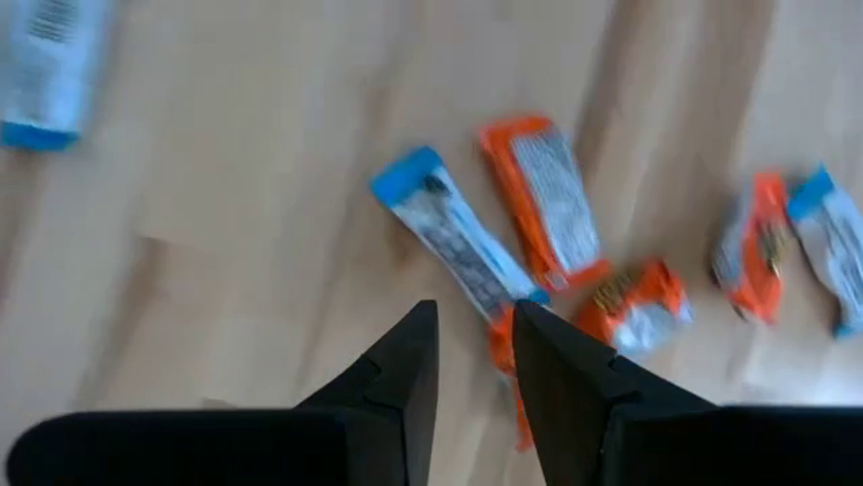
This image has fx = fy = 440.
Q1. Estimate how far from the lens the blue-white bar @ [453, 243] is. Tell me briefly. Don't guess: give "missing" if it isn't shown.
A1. About 19.8 cm.

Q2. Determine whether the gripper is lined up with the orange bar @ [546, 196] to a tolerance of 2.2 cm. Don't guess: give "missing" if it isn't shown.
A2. no

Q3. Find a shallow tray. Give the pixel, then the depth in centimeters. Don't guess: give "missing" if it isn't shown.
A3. missing

